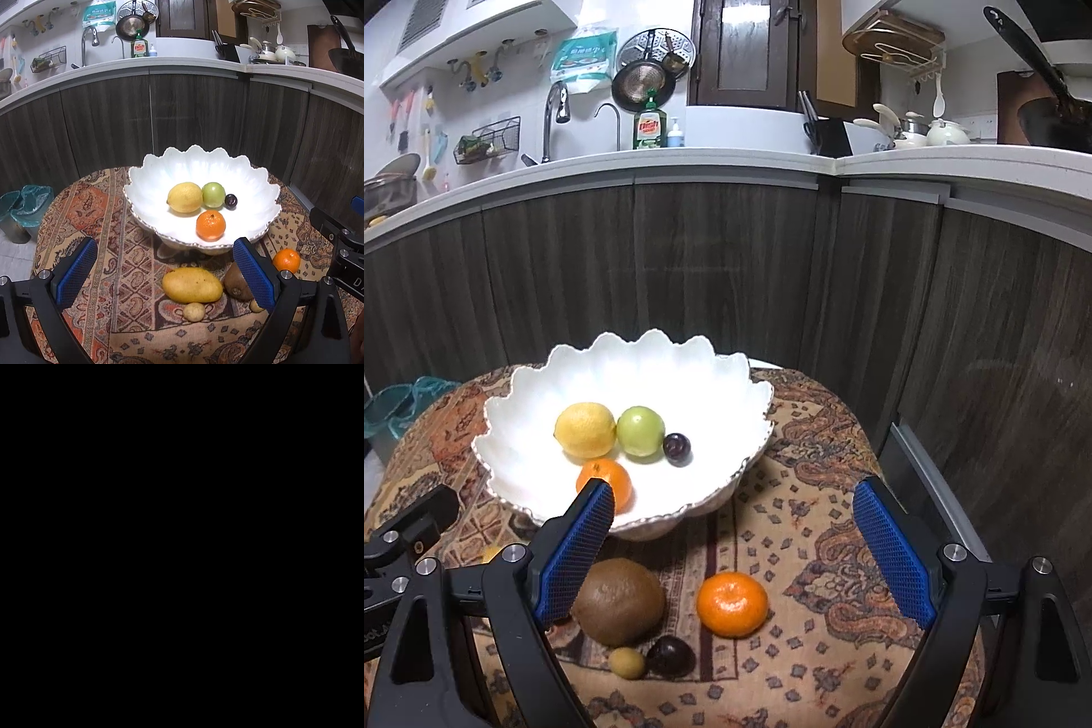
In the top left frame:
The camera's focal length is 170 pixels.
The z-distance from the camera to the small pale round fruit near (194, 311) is 153 millimetres.
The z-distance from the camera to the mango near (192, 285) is 175 millimetres.
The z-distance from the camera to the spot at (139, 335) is 136 millimetres.
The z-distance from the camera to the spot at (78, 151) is 701 millimetres.
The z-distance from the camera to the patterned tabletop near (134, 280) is 200 millimetres.
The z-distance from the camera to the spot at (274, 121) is 548 millimetres.
